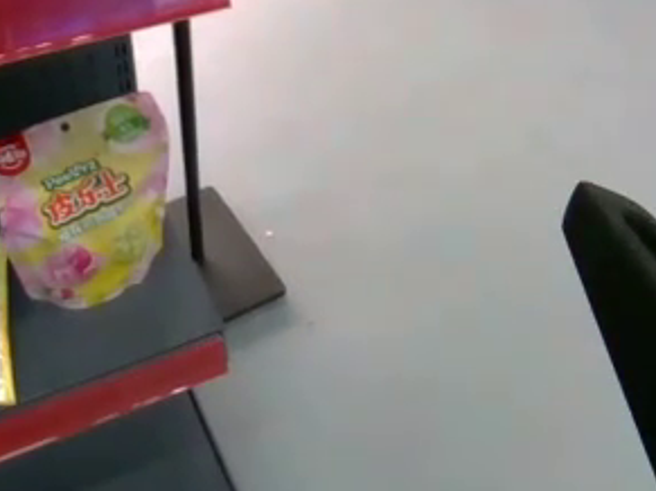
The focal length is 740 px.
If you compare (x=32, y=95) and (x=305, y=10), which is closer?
(x=32, y=95)

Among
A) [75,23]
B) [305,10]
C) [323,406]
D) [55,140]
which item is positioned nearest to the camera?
[75,23]

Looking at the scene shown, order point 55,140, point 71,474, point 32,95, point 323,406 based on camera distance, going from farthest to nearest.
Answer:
point 323,406
point 71,474
point 32,95
point 55,140

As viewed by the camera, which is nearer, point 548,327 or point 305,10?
point 548,327

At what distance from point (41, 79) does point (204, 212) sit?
0.654m

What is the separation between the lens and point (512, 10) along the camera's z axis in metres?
1.919

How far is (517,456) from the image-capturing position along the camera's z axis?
1236mm

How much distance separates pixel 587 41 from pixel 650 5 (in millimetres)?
259

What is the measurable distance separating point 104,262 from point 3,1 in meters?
0.381

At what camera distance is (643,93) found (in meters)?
1.808

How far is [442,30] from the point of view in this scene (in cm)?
183.2

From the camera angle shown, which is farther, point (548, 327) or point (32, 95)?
point (548, 327)

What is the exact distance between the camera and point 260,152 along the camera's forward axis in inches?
60.27

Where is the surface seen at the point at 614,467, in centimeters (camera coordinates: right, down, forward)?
(44.5, 35.1, 125.1)

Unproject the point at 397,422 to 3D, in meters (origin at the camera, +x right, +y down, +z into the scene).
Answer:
(0.109, 0.288, 1.234)

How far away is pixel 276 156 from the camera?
1529 mm

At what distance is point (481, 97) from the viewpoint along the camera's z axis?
1.721m

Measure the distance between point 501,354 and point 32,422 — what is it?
887mm

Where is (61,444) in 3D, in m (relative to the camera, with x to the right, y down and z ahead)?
(-0.374, 0.283, 1.007)

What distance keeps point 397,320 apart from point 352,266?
13.3cm

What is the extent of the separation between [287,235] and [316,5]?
696 millimetres

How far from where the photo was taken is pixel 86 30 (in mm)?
361

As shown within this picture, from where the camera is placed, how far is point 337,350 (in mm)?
1291
